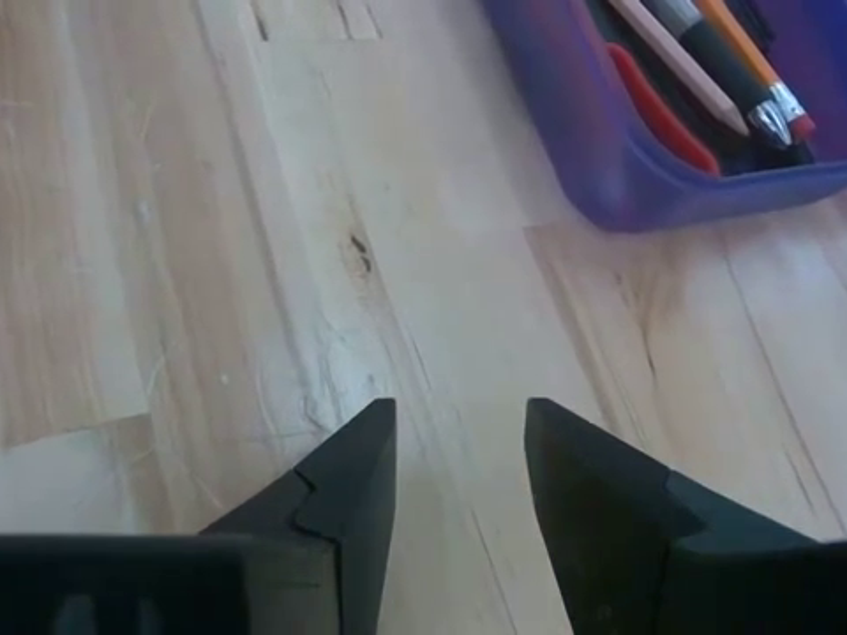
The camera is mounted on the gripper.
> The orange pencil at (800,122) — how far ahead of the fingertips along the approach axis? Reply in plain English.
Only counting the approach direction, the orange pencil at (800,122) is forward of the fingertip plane by 0.10 meters.
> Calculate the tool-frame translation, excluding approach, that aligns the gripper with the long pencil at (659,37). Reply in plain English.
The in-plane displacement from the gripper axis to the long pencil at (659,37) amounts to 0.08 meters right and 0.08 meters up.
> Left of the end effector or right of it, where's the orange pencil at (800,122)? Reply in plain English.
In this image, the orange pencil at (800,122) sits on the gripper's right.
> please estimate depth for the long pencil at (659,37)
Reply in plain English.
The depth of the long pencil at (659,37) is 0.20 meters.
